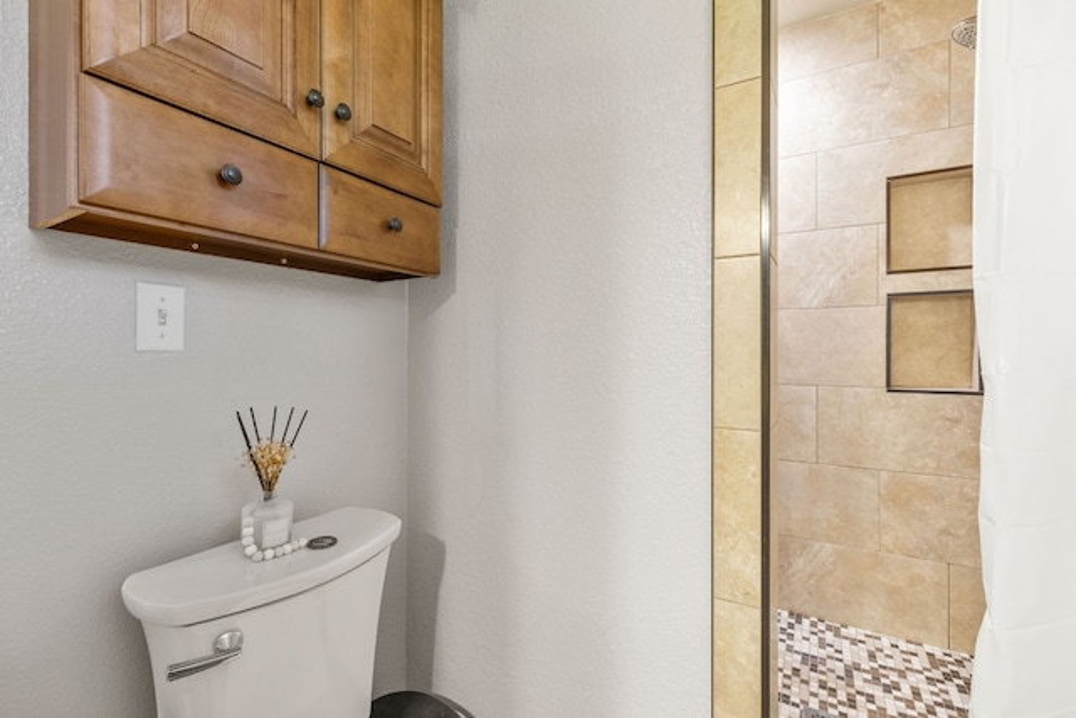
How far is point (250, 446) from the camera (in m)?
0.931
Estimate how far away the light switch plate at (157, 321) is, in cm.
86.0
